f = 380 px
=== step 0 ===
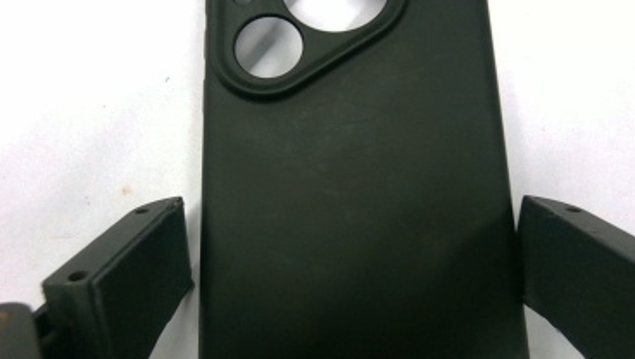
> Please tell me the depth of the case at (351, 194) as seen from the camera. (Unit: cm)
Around 8.6 centimetres
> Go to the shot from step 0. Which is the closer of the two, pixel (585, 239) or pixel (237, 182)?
Pixel (585, 239)
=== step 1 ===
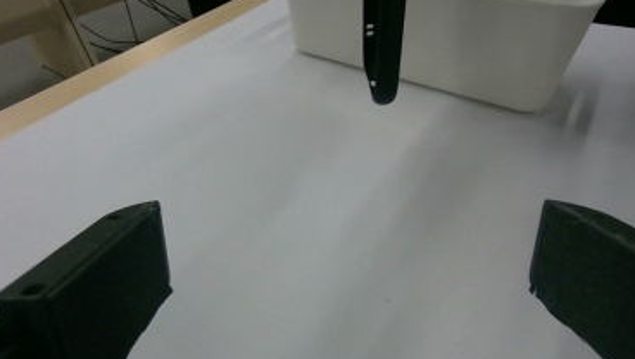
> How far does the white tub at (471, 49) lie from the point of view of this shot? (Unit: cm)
Around 31.4 centimetres
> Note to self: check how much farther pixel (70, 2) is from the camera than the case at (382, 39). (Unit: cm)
Around 126.2 centimetres
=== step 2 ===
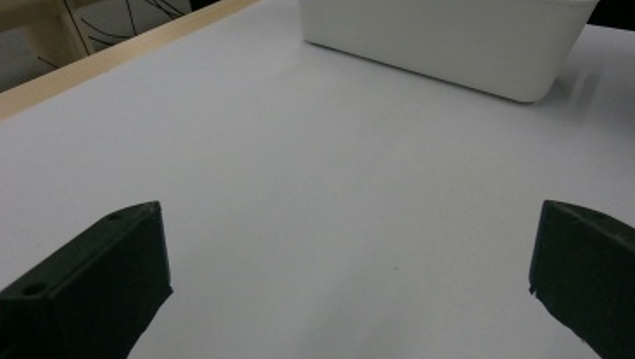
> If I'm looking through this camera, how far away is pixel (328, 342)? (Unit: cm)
Around 19.1 centimetres
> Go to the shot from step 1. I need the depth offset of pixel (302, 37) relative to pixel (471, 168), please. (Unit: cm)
Around 11.6 centimetres
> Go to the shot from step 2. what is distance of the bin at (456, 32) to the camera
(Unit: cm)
Around 33.2 centimetres
